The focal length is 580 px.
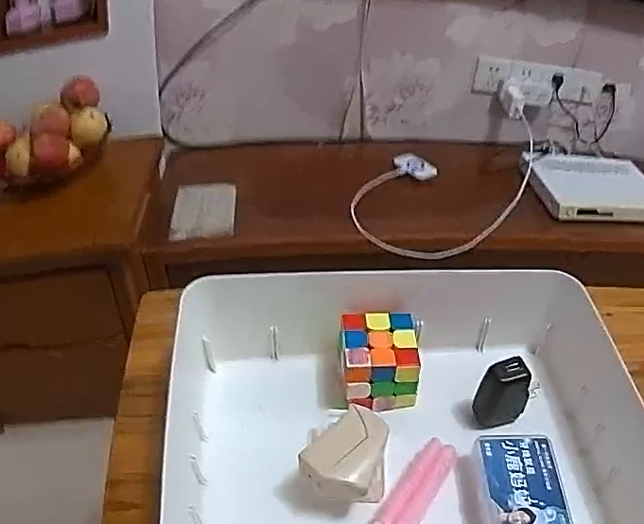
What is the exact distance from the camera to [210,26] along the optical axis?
118.2 centimetres

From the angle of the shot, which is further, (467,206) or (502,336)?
(467,206)

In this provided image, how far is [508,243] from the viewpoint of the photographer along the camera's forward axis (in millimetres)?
1114

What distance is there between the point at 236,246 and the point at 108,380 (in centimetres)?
37.5

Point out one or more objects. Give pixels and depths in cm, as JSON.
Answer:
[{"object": "beige box", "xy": [343, 456], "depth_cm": 34.3}, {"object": "wooden TV cabinet", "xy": [449, 220], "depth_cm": 113.9}, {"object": "black charger", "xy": [502, 393], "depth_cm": 38.8}, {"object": "fruit bowl", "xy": [50, 138], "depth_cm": 96.9}, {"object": "blue card case", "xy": [521, 499], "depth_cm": 33.3}, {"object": "router", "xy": [603, 191], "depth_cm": 119.0}]

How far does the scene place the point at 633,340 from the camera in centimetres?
50.0

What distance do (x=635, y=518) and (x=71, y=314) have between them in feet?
3.065

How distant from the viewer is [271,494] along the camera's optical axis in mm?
375

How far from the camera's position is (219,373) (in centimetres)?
45.8

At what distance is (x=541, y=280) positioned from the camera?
17.31 inches

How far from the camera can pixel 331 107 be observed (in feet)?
4.377

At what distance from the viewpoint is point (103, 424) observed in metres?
1.185

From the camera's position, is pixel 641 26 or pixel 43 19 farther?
pixel 641 26

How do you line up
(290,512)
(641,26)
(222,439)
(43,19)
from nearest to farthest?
(290,512) < (222,439) < (43,19) < (641,26)

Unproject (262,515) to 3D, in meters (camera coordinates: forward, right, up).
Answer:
(0.362, -0.045, -0.165)

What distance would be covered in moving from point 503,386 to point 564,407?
0.086 meters

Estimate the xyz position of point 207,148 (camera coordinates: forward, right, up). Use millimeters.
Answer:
(1368, -279, 275)

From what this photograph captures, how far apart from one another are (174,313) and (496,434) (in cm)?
29.7
